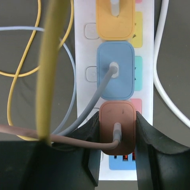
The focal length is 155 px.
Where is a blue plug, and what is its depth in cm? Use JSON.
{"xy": [115, 75], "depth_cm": 11.0}
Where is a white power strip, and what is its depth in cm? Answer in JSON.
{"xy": [146, 59], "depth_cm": 15.3}
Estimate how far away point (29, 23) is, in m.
0.177
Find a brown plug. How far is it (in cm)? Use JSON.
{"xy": [117, 136], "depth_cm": 10.4}
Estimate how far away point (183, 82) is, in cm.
18.0
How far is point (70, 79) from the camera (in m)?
0.183
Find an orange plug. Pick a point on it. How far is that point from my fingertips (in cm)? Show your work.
Where the fingertips would meet: at (117, 115), depth: about 14.9 cm
Orange plug: at (115, 18), depth: about 10.8 cm
Ahead = object depth - fingertip depth = 10.8 - 14.9 = -4.1 cm
Right of the fingertips: about -0.2 cm
Down from the fingertips: about -7.4 cm
Total distance = sqrt(ahead^2 + right^2 + down^2) = sqrt((-4.1)^2 + (-0.2)^2 + (-7.4)^2) = 8.5 cm
